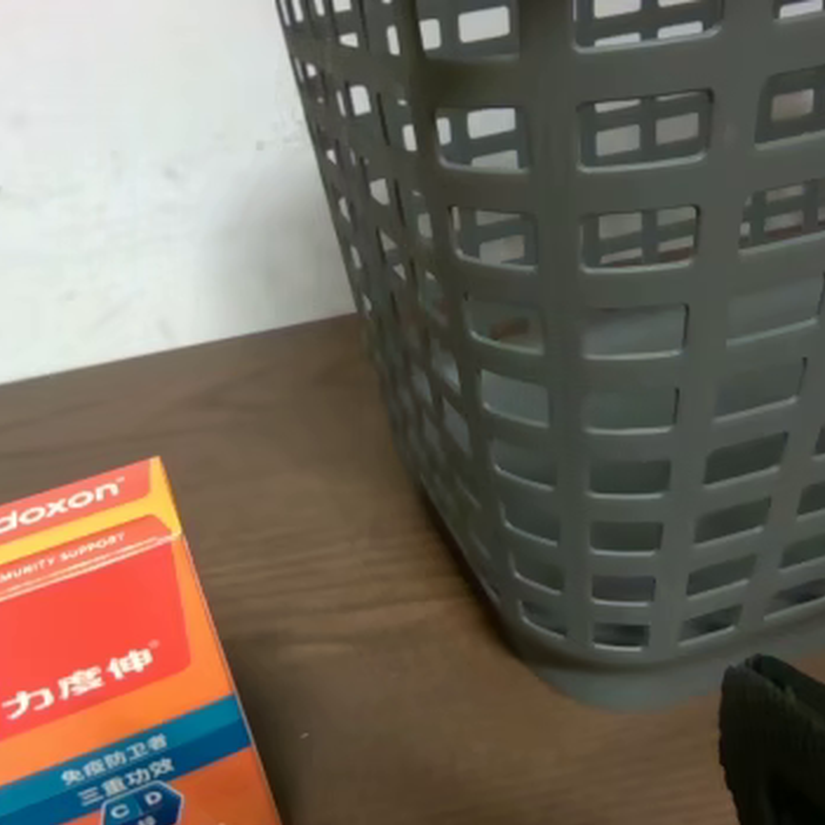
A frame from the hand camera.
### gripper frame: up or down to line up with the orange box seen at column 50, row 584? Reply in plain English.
In the gripper's frame, pointing straight at the orange box seen at column 50, row 584 requires the gripper to move down.

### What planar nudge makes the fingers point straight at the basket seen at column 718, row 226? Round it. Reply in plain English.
Lining the jaws up with the basket seen at column 718, row 226 requires a translation of 0.08 m right and 0.04 m up.

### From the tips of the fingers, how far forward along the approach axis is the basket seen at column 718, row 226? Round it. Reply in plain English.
Along the tool axis, the basket seen at column 718, row 226 sits beyond the tool tip by 0.09 m.

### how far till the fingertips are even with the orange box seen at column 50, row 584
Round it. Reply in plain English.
In the pointing direction, the distance still to close between the jaws and the orange box seen at column 50, row 584 is 0.06 m.

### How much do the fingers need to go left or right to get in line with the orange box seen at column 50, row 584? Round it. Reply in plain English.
For the fingers to line up with the orange box seen at column 50, row 584, the hand should shift 0.07 m left.

